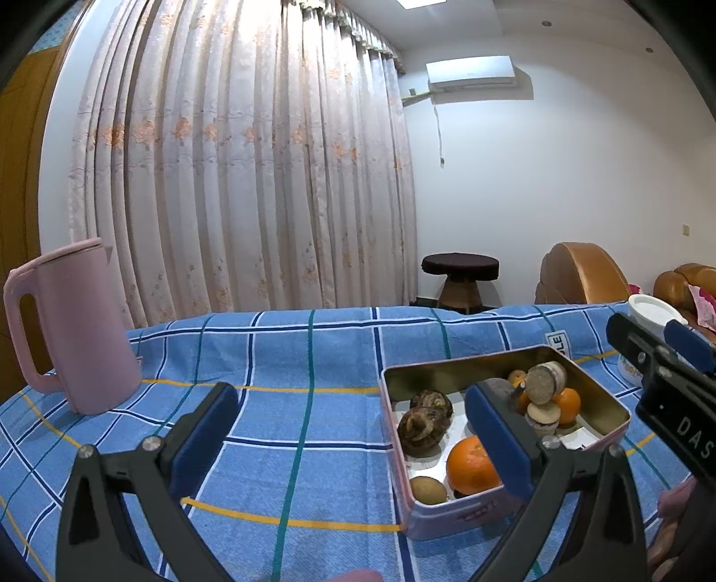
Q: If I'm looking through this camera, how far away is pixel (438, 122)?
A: 78.8 in
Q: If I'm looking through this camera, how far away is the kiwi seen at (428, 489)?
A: 5.5 in
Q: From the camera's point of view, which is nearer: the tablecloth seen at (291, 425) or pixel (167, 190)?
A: the tablecloth seen at (291, 425)
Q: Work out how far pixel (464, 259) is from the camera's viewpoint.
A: 77.0 in
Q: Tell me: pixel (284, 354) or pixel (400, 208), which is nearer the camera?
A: pixel (284, 354)
